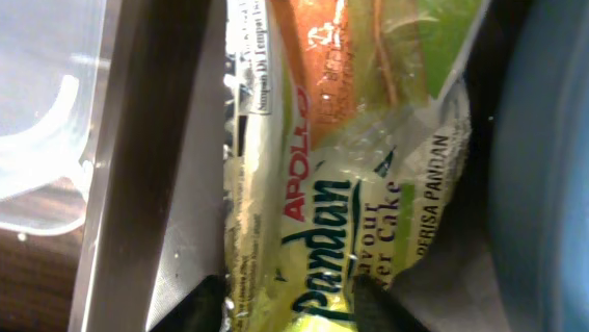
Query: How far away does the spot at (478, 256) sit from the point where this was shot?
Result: Roughly 3.8 inches
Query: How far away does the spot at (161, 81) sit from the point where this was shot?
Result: Roughly 3.5 inches
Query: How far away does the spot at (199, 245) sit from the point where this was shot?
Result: Roughly 3.8 inches
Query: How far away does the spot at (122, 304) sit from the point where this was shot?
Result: Roughly 3.9 inches
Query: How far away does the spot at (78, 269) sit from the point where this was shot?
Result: Roughly 3.9 inches
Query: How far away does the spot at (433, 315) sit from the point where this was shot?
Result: Roughly 3.9 inches
